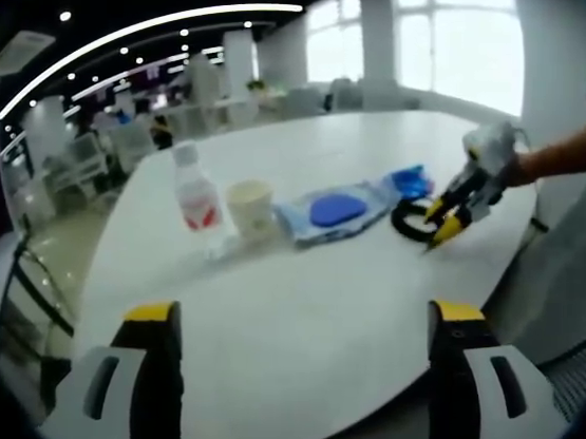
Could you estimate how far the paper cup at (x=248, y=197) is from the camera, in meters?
About 0.308 m from the camera.
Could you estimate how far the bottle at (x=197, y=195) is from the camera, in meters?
About 0.265 m from the camera.
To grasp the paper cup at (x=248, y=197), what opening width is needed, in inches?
2.3 in, roughly.
